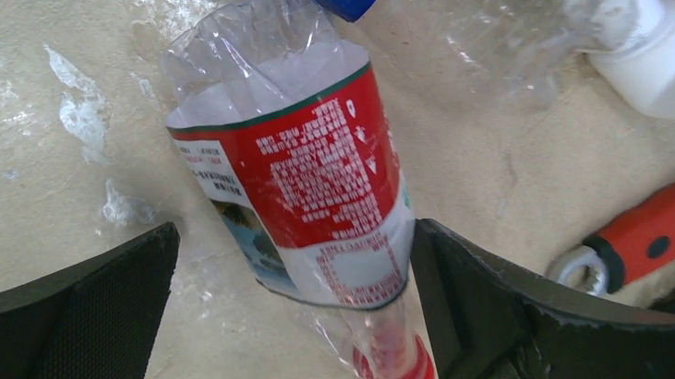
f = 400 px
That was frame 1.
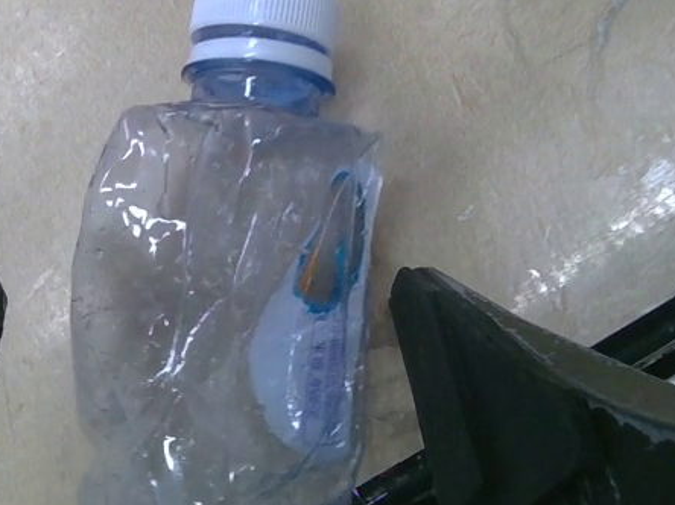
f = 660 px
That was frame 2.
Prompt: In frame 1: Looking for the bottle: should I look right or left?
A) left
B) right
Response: B)

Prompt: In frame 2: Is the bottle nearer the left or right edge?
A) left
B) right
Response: A)

